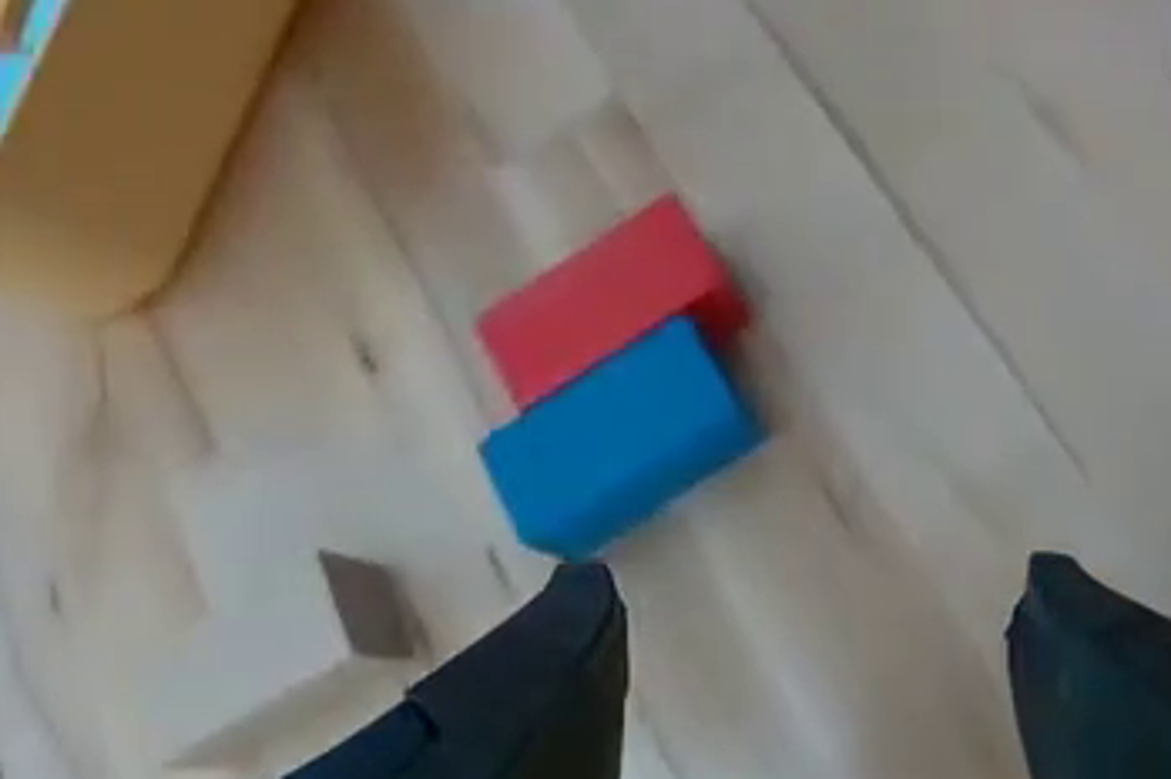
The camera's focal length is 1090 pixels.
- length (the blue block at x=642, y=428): 5.9cm
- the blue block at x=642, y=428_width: 3.6cm
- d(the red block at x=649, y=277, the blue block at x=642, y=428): 3.7cm
